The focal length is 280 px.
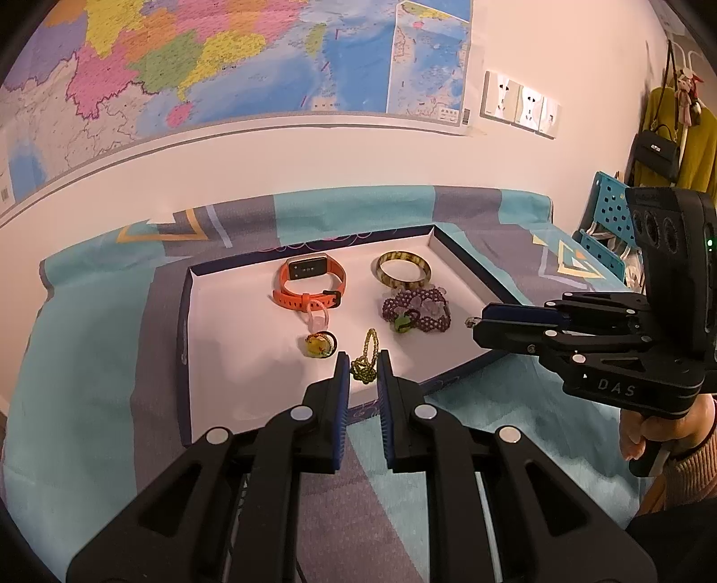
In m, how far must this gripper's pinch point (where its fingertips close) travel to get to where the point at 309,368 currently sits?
0.09

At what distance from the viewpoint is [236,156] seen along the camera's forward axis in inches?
11.83

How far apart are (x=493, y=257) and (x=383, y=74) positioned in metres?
0.30

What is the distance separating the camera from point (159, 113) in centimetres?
21.7

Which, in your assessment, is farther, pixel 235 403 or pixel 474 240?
pixel 474 240

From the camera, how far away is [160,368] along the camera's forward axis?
0.18 m

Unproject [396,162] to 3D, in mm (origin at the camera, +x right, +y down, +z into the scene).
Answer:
(54, -194, 387)

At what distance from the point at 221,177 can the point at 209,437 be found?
34.1 cm

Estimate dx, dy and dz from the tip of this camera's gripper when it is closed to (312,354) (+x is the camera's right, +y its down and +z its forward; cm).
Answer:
(-3.7, 1.5, 7.6)

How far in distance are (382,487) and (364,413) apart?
5.3cm

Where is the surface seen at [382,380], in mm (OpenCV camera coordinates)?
(8, 34, 100)

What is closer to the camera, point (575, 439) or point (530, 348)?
point (530, 348)

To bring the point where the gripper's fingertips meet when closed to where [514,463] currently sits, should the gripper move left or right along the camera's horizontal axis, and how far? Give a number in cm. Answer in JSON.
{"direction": "right", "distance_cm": 4.1}

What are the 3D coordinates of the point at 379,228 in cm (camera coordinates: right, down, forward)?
(2.8, -9.1, 40.4)

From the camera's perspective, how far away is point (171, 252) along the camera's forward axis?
31.9 centimetres

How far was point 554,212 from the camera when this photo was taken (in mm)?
607

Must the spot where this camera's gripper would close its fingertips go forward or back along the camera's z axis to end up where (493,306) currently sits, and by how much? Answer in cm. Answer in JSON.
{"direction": "forward", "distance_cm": 3.8}

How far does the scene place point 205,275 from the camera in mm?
254

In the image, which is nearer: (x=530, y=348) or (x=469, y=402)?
(x=530, y=348)

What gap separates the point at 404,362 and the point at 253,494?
0.18m

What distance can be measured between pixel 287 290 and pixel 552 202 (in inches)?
25.75

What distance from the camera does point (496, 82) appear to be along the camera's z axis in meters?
0.33

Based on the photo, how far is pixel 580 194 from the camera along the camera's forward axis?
0.61 metres

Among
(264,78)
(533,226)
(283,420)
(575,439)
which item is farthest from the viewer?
(533,226)

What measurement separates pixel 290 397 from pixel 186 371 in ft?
0.27

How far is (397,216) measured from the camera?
42.0 cm

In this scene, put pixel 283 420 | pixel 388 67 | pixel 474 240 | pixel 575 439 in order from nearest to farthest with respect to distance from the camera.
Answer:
1. pixel 283 420
2. pixel 575 439
3. pixel 388 67
4. pixel 474 240
